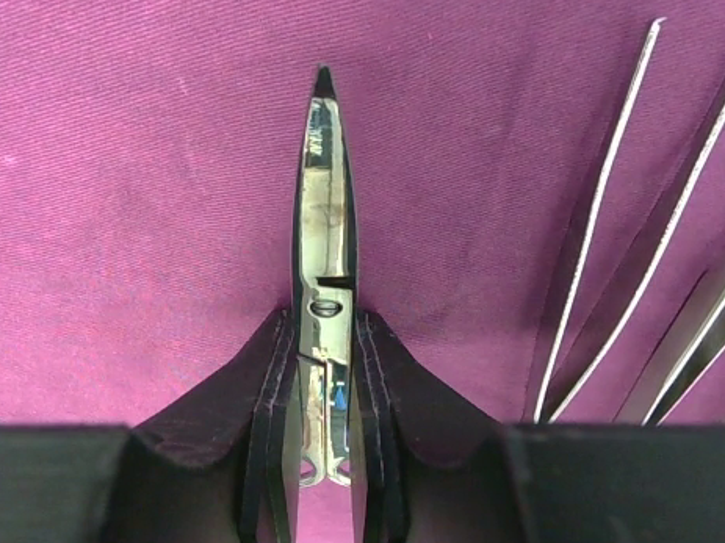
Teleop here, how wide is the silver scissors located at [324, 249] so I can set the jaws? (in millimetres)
About 13 millimetres.
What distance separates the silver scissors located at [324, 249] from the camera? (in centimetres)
Close to 12.4 centimetres.
